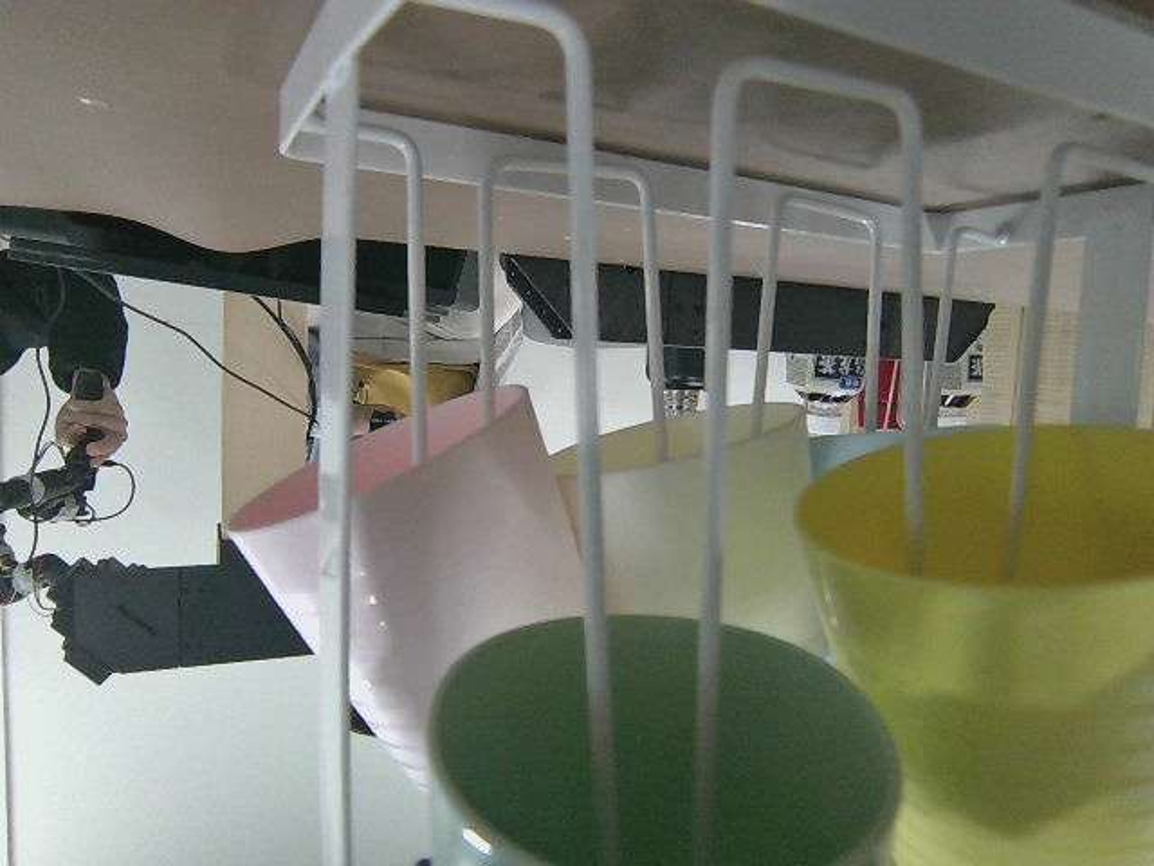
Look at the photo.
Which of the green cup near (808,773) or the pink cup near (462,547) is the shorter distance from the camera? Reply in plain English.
the green cup
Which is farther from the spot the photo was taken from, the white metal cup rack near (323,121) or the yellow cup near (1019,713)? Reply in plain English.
That's the white metal cup rack.
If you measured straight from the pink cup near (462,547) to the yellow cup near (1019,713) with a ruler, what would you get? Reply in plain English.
I'd say 0.104 m.
